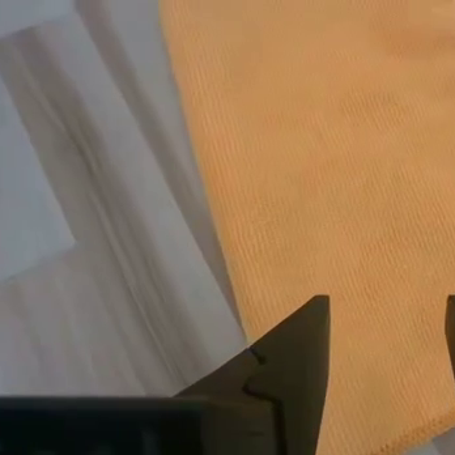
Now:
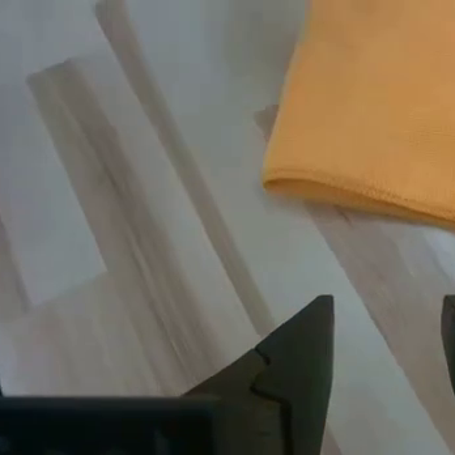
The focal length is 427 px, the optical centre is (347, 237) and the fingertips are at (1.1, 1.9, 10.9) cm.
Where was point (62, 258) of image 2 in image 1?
[28, 230]
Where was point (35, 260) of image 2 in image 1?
[0, 232]
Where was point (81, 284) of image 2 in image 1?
[49, 258]
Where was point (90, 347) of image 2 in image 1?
[59, 322]
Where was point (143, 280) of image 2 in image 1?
[114, 256]
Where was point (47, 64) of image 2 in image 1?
[9, 29]
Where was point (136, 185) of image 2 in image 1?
[105, 156]
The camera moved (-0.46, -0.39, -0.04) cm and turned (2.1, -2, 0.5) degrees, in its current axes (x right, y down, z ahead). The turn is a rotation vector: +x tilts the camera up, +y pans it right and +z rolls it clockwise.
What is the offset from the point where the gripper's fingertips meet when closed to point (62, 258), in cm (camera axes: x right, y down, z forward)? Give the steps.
Same point in image 1: (28, 230)
Lens distortion: small
Without the rotation = (28, 230) rotated by (-2.1, 2, -0.5) degrees = (51, 248)
Disparity in x = 51 - 62 = -11 px
Pixels from centre = 51 - 347 = -296 px
Depth = (focal length × move right - pixels from centre × move ahead) / disparity = (427 × (-0.46) - (-296) × (-0.04)) / (-11) = (-196.42 - 11.84) / (-11) = -208.26 / (-11) = 18.9 cm
Right of the camera ≈ -12.8 cm
Down from the camera ≈ 0.9 cm
Offset = (right, down, depth) - fingertips = (-12.8, 0.9, 18.9) - (1.1, 1.9, 10.9) = (-13.9, -1.0, 8.0) cm
Would closing now pinch that exact spot? no
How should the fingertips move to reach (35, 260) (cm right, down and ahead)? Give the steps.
Same point in image 1: (0, 232)
Lens distortion: small
Without the rotation = (0, 232) rotated by (-2.1, 2, -0.5) degrees = (24, 250)
Disparity in x = 24 - 35 = -11 px
Pixels from centre = 24 - 347 = -323 px
Depth = (focal length × move right - pixels from centre × move ahead) / disparity = (427 × (-0.46) - (-323) × (-0.04)) / (-11) = (-196.42 - 12.92) / (-11) = -209.34 / (-11) = 19.0 cm
Right of the camera ≈ -14.1 cm
Down from the camera ≈ 1.1 cm
Offset = (right, down, depth) - fingertips = (-14.1, 1.1, 19.0) - (1.1, 1.9, 10.9) = (-15.2, -0.8, 8.1) cm
Would closing now pinch that exact spot? no
